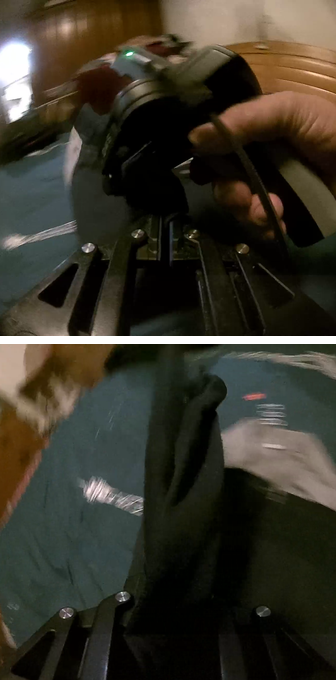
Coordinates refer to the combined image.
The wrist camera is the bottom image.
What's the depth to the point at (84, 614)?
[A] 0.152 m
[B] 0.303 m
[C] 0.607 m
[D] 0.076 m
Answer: D
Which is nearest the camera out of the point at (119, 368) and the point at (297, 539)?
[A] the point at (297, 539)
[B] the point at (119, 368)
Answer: A
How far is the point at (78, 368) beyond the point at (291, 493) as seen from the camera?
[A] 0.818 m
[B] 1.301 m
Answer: A
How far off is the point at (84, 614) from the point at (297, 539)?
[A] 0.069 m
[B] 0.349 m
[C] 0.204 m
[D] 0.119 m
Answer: C
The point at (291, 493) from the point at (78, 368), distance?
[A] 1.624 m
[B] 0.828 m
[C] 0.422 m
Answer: A
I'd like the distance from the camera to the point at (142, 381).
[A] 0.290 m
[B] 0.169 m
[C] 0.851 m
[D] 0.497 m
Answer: D
